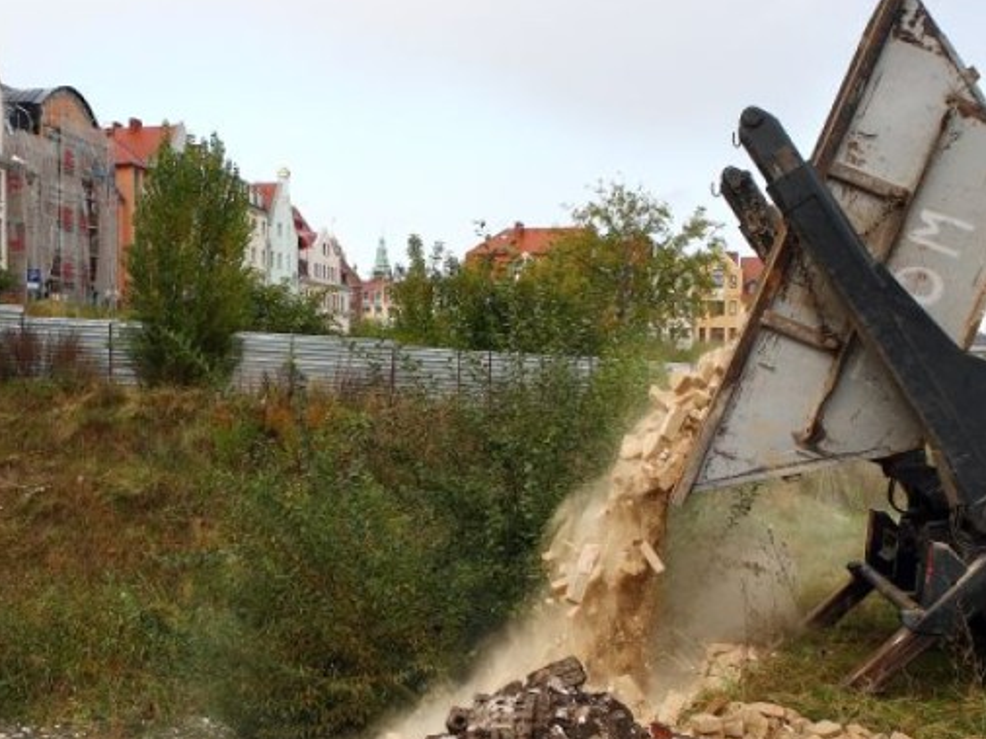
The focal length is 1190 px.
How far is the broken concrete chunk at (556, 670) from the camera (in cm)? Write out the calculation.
Endpoints: (526, 676), (587, 678)
Physical size ≈ 28.8 cm
Size in the image = √((587 − 526)² + (678 − 676)²) = 61 px
Distance = focal length × physical size ÷ size in the image = 1190 × 28.8 ÷ 61 = 561.8 cm
